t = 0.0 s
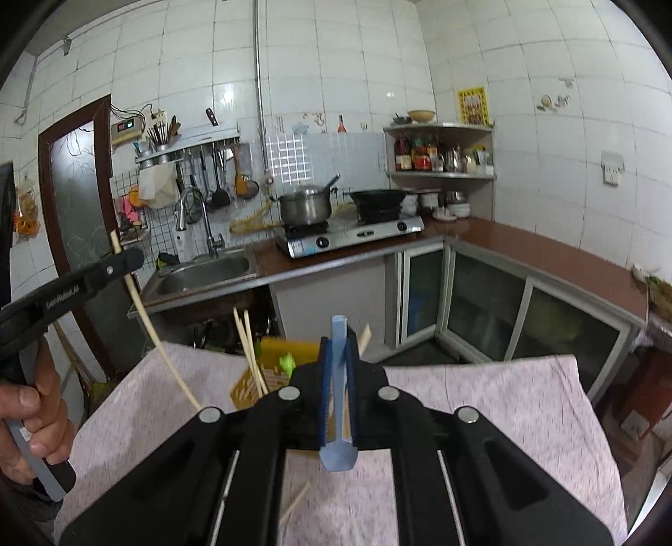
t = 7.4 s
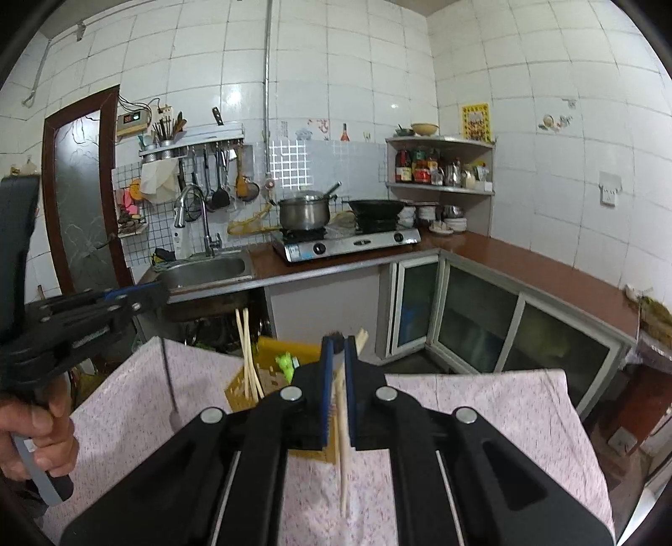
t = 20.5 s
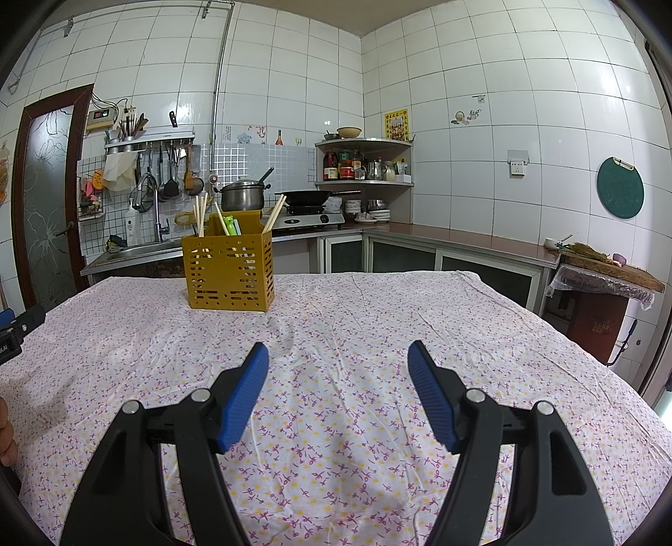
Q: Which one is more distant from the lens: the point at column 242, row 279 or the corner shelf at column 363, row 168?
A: the corner shelf at column 363, row 168
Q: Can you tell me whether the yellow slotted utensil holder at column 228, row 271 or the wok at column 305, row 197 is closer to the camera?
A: the yellow slotted utensil holder
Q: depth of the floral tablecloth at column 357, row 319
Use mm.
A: about 392 mm
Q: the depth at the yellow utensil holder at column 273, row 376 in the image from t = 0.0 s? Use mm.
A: about 359 mm
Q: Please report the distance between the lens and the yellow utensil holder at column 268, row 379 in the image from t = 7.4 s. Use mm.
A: about 365 mm
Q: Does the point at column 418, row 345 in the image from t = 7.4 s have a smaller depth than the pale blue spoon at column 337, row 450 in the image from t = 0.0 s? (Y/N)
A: N
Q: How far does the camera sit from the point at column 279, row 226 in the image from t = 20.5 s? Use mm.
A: about 1287 mm
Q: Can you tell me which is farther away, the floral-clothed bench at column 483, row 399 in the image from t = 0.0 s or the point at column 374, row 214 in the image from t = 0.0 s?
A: the point at column 374, row 214 in the image from t = 0.0 s
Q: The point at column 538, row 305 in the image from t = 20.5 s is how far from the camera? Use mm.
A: about 809 mm
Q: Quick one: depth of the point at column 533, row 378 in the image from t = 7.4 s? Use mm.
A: about 413 mm
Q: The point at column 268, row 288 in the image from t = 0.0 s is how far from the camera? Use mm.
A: about 1008 mm
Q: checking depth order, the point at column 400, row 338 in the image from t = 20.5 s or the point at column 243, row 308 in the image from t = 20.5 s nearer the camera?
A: the point at column 400, row 338 in the image from t = 20.5 s
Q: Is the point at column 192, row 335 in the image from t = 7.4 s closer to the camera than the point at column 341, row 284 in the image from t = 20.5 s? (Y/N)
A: N
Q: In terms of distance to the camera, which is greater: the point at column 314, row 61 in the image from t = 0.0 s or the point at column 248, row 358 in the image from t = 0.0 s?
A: the point at column 314, row 61 in the image from t = 0.0 s
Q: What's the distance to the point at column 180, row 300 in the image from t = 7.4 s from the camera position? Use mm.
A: about 839 mm
